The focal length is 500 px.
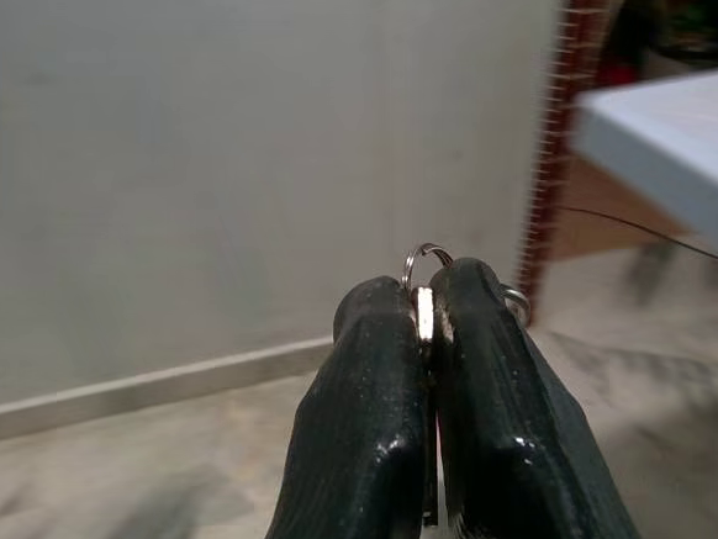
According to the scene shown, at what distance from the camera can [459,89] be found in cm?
81.8

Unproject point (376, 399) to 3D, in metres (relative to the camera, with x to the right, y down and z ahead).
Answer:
(0.002, 0.016, 0.060)

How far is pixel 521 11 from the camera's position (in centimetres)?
78.0

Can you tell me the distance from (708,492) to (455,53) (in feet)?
2.755

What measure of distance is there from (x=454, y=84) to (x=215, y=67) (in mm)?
382

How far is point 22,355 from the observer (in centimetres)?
90.0

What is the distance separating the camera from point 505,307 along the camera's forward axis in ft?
0.249

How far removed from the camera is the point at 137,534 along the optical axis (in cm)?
84.0

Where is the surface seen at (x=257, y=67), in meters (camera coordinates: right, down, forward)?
(-0.156, -0.313, 0.766)

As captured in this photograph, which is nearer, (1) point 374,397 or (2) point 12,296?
(1) point 374,397

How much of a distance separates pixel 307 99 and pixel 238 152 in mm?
140

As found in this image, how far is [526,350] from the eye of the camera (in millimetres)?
66

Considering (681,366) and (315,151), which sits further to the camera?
(681,366)

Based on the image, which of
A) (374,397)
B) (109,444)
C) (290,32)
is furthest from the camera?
(109,444)

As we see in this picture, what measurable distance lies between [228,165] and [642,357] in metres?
0.929

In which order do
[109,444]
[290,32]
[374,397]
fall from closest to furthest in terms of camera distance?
[374,397]
[290,32]
[109,444]

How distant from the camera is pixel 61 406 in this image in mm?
970

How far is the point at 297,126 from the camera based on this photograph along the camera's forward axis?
0.800 meters

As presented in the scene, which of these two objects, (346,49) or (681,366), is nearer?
(346,49)

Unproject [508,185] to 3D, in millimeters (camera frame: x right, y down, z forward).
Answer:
(285, -160, 932)

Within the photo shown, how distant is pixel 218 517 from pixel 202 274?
1.361 feet

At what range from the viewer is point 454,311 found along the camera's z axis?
0.075m

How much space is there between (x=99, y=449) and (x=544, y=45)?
1084 millimetres
